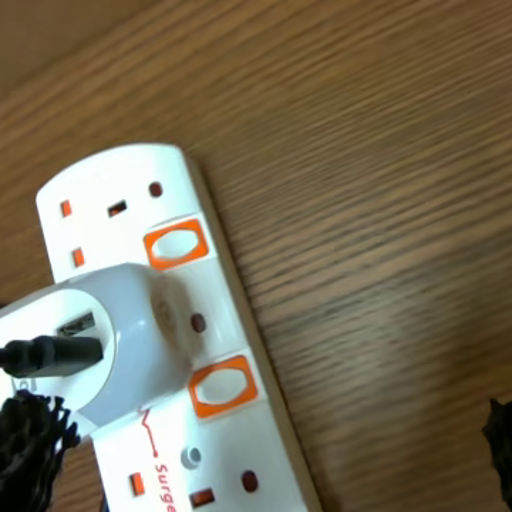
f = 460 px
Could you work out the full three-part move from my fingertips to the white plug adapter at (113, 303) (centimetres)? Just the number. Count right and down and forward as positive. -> -5.0, -0.2, +4.4
